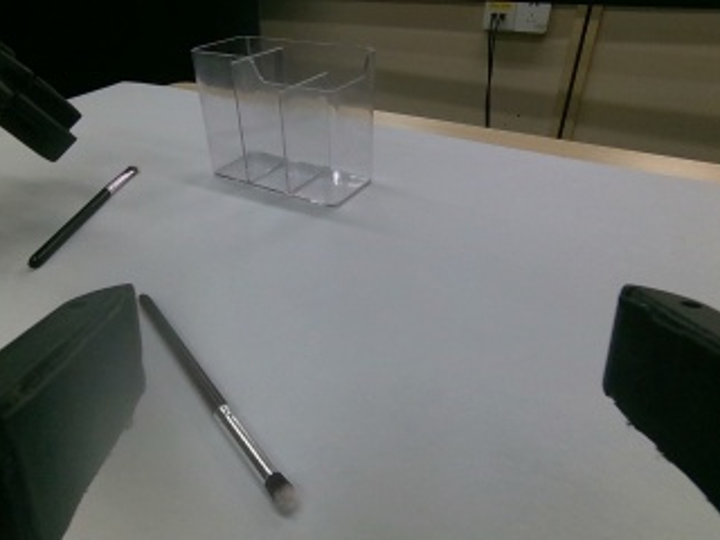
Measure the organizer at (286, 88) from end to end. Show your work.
Physical span ≈ 13.2 cm
Edges: (205, 121), (372, 121)
Span in pixels = 372 - 205 = 167 px
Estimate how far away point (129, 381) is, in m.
0.082
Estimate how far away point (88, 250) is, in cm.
32.3
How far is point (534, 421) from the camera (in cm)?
20.0
